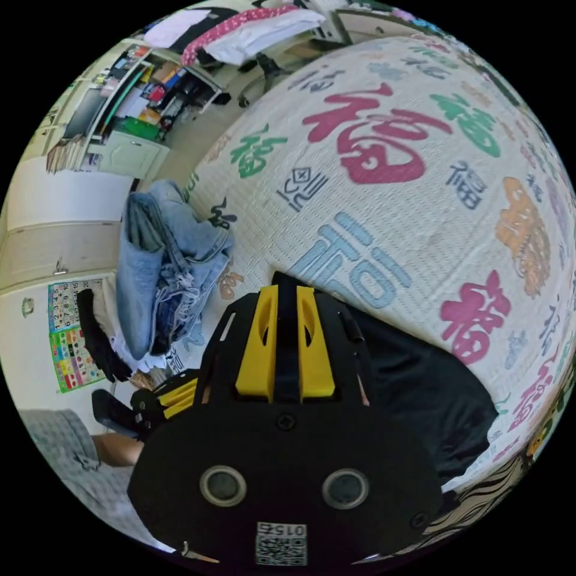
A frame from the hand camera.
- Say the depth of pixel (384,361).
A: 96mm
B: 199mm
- B
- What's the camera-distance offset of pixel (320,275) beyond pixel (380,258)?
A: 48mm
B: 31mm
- B
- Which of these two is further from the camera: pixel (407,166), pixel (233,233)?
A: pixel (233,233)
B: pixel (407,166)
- A
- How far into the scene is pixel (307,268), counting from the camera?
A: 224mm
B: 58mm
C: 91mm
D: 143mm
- A
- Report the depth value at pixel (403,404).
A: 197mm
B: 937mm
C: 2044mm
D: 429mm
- A
